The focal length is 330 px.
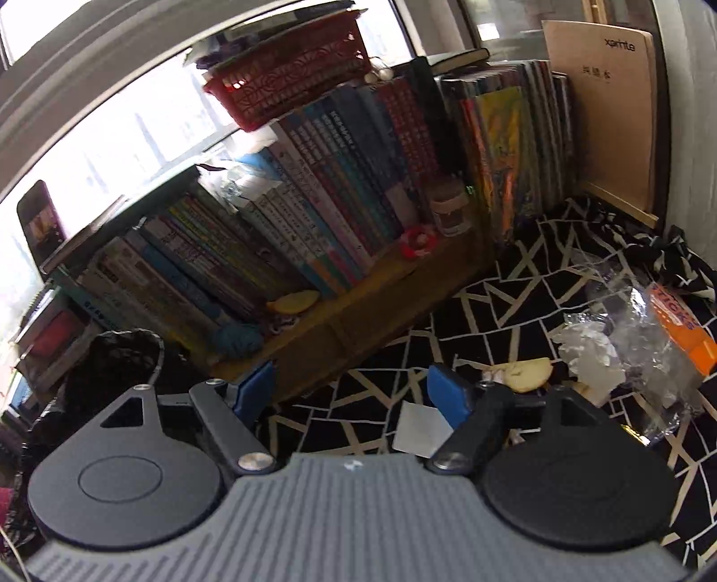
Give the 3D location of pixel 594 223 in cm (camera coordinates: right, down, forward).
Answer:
(37.1, -9.8, 41.6)

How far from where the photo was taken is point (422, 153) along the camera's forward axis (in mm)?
410

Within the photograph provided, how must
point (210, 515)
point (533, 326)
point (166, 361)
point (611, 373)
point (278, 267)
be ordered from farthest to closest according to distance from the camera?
point (278, 267) → point (533, 326) → point (611, 373) → point (166, 361) → point (210, 515)

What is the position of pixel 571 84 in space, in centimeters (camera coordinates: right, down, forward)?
(30.9, -29.1, 33.8)

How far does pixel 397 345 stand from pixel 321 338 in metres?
0.100

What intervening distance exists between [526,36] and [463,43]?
0.123 meters

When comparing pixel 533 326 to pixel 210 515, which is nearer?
pixel 210 515

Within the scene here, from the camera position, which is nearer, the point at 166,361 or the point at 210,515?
the point at 210,515

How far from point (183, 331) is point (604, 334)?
0.484 meters

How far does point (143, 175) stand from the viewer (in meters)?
0.474

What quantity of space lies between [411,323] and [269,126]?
30.7 centimetres

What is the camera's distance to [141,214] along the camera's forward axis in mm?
321

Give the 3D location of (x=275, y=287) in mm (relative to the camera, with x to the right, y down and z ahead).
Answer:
(-106, 1, 434)

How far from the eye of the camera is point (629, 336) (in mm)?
230

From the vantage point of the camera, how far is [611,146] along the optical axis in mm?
335

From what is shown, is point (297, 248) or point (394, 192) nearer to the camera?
point (297, 248)

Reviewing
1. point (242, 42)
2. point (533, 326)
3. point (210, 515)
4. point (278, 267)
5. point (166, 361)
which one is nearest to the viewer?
point (210, 515)

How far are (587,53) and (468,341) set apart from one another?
42.5 centimetres

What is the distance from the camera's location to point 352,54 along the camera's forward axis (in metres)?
0.331

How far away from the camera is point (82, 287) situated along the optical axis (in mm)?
303

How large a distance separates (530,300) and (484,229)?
118 mm

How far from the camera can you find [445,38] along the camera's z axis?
48.0 cm

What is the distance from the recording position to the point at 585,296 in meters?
0.363
